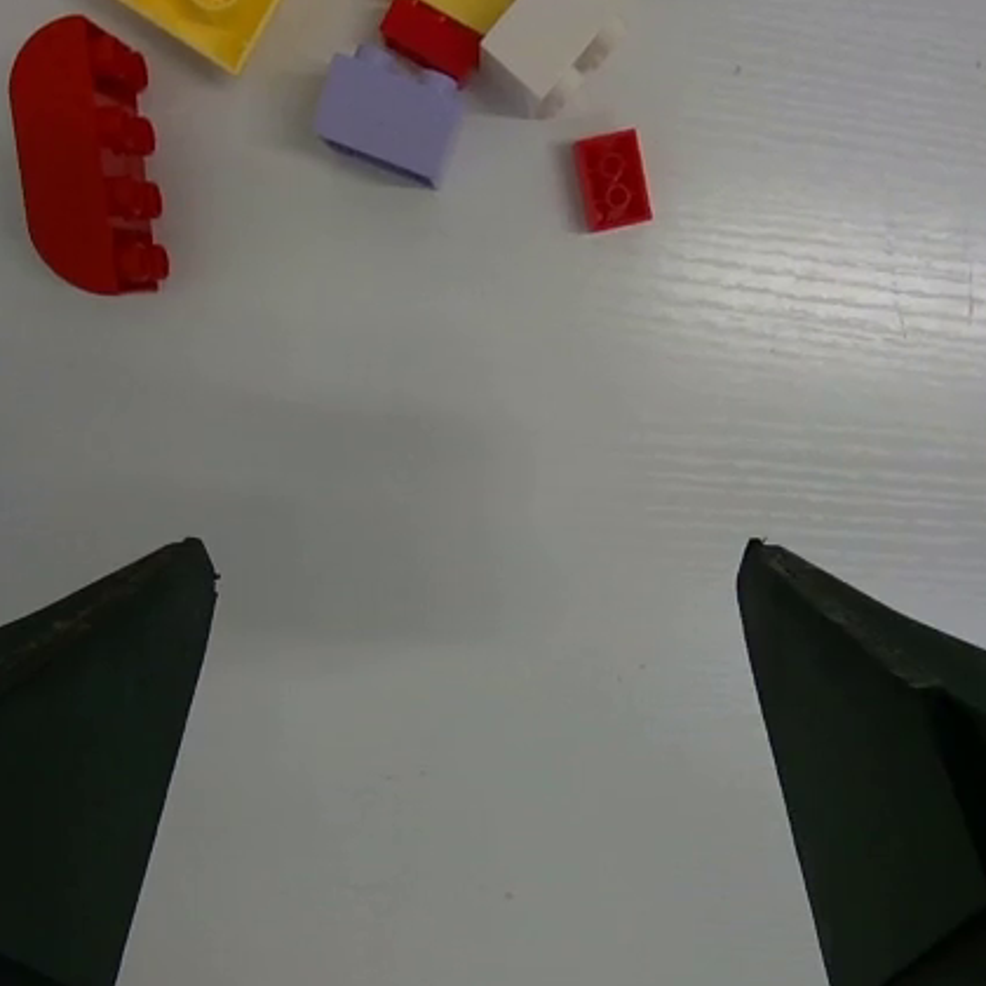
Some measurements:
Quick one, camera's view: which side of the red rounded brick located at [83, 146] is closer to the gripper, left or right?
right
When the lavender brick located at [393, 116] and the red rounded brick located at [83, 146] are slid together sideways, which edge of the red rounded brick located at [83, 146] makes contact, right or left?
right
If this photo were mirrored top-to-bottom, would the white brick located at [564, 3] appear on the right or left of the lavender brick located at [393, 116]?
right
